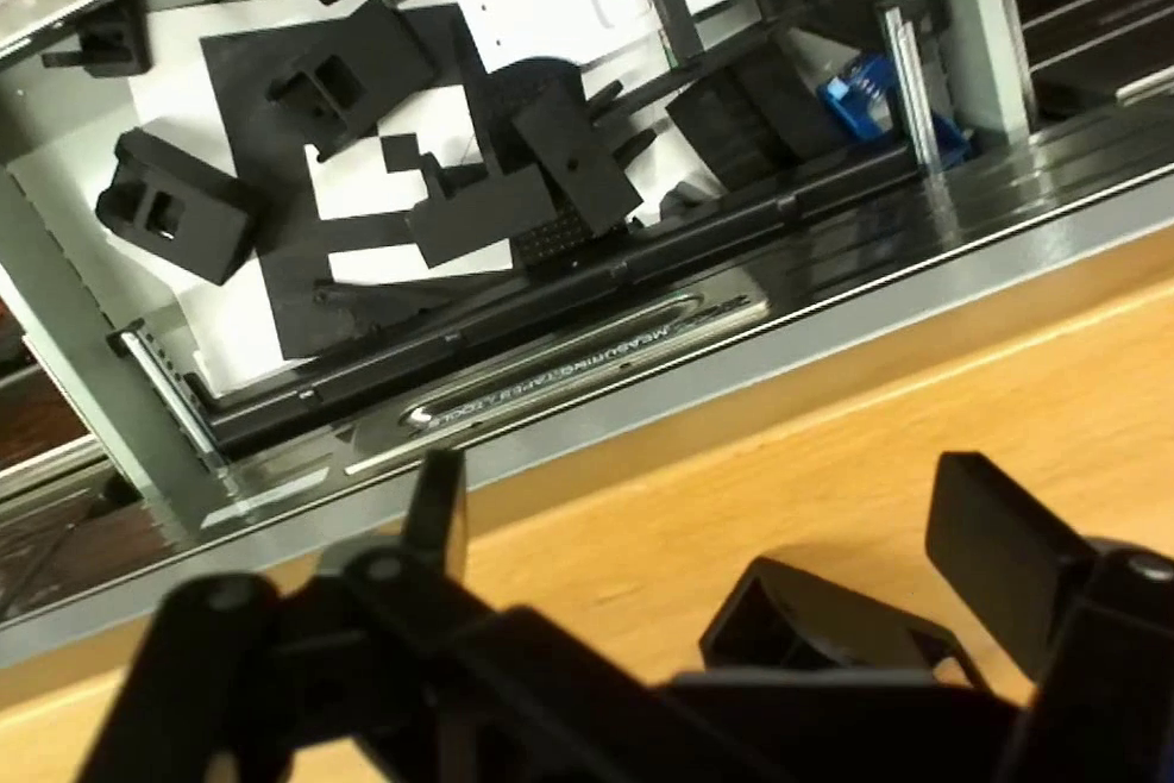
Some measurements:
<question>wondering how long the black bracket at 176,207 is
[1] 2.2 centimeters
[2] 1.1 centimeters
[3] 4.3 centimeters
[4] 8.4 centimeters</question>
<answer>4</answer>
<question>How wide must the gripper open to fit around the black bracket at 176,207?
[1] 5.5 centimeters
[2] 2.8 centimeters</question>
<answer>1</answer>
<question>Give me the range from the camera to the black bracket at 176,207.
[1] 336.6 centimeters
[2] 89.5 centimeters
[3] 173.6 centimeters
[4] 46.2 centimeters</question>
<answer>4</answer>
